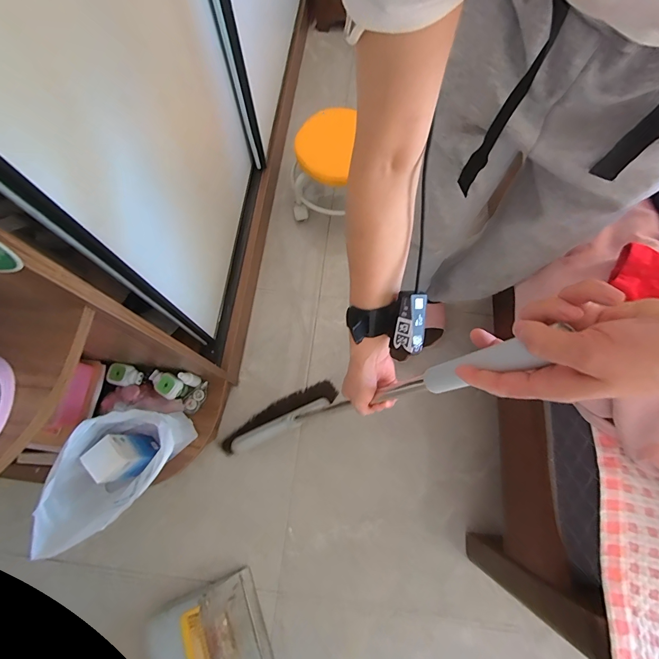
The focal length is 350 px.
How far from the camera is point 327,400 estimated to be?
959mm

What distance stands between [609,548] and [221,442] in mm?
847

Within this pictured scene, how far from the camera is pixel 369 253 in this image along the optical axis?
1.229 feet

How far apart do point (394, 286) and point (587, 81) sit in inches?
11.94

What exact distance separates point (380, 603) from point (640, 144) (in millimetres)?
1030

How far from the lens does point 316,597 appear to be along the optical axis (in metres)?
0.871

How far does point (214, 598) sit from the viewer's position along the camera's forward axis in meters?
0.869

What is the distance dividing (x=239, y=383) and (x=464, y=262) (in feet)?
2.285

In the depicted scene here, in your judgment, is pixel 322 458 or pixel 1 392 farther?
pixel 322 458

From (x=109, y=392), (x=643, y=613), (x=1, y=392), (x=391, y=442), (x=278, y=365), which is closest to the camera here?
(x=1, y=392)

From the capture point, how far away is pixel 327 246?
1158 mm

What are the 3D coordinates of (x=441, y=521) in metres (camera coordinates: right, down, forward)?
(0.293, 0.502, 0.924)

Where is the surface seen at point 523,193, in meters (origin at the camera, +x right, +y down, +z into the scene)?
(0.315, -0.220, 0.572)

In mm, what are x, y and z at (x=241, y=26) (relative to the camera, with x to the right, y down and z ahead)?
(-192, -659, 769)

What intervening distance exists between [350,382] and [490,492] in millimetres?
702

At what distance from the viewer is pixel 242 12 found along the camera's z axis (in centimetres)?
76.9

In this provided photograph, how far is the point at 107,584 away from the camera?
0.857m

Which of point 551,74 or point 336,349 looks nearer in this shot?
point 551,74

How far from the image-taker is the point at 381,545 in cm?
91.1

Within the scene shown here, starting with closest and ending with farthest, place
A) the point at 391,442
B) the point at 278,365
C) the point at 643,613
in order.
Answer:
1. the point at 643,613
2. the point at 391,442
3. the point at 278,365

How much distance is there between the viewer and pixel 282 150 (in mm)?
1244

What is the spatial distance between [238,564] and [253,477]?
0.208m
